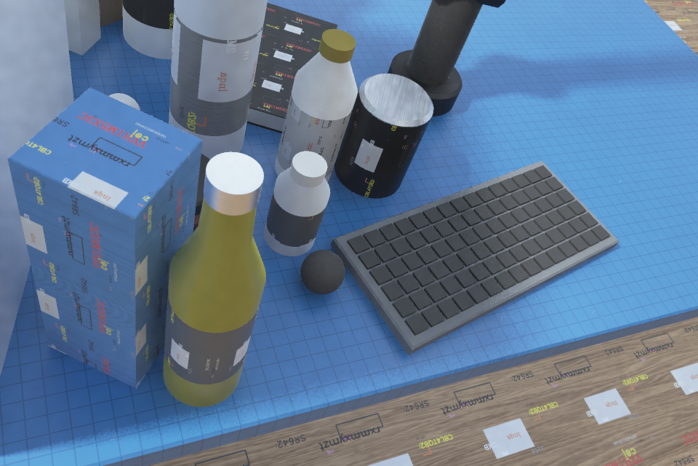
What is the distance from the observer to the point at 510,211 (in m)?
0.69

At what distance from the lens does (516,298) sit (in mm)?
635

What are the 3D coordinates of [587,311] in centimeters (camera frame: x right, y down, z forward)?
(24.0, 7.9, 65.2)

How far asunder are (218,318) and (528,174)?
45.9 cm

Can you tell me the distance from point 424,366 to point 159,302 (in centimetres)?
24.0

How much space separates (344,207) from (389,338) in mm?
152

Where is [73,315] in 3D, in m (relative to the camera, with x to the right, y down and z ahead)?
(-0.188, 0.056, 0.440)

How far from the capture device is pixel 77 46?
690 millimetres

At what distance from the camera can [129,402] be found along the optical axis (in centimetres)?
48.2

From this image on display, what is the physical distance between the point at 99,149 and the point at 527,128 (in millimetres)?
594

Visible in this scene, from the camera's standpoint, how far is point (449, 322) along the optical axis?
584 millimetres

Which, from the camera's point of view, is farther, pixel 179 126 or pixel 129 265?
pixel 179 126

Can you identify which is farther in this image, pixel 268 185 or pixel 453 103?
pixel 453 103

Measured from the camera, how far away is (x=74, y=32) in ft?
2.22

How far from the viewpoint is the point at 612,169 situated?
809 mm

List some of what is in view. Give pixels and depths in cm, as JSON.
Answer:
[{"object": "ball", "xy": [322, 271], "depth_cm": 55.5}, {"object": "box", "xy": [106, 228], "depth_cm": 35.0}]

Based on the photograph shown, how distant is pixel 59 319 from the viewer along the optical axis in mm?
452

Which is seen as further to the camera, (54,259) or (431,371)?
(431,371)
